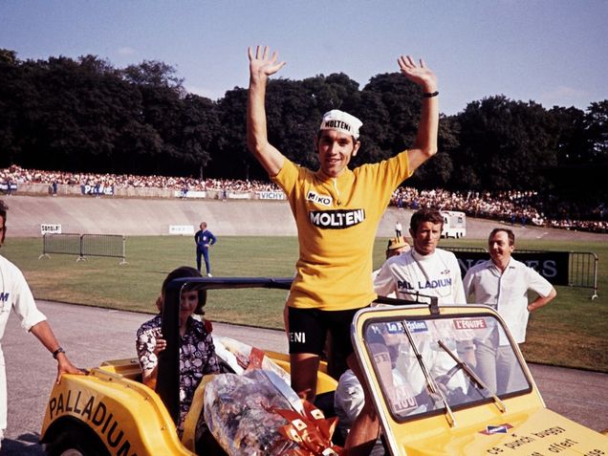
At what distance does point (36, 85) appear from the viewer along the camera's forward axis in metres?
73.4

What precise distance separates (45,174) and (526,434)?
59826 mm

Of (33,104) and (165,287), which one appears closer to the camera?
(165,287)

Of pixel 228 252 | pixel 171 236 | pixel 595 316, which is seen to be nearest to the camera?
pixel 595 316

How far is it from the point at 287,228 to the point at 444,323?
58.4 m

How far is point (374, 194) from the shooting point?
3.32 metres

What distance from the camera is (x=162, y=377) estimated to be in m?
3.37

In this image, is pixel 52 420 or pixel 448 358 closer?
pixel 448 358

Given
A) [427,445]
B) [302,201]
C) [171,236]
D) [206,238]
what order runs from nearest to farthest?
[427,445], [302,201], [206,238], [171,236]

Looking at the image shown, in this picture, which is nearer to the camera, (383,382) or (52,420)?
(383,382)

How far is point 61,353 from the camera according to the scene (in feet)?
12.9

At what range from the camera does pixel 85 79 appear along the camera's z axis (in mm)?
75227

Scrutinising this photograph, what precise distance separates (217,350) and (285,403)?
1.44m

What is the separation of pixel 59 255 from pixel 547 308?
2033cm

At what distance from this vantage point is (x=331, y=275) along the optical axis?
3.17 m

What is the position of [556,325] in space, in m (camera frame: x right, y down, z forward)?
(4.99, 1.93, 12.08)

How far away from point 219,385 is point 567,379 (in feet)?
19.9

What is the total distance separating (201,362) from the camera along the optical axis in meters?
3.88

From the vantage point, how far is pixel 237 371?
404 cm

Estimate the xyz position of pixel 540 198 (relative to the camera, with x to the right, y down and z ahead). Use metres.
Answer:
(29.19, -3.66, 75.48)

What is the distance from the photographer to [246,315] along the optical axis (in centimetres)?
1222

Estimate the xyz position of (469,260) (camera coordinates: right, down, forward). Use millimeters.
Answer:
(3397, 666, 12500)

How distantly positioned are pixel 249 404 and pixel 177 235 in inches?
1886
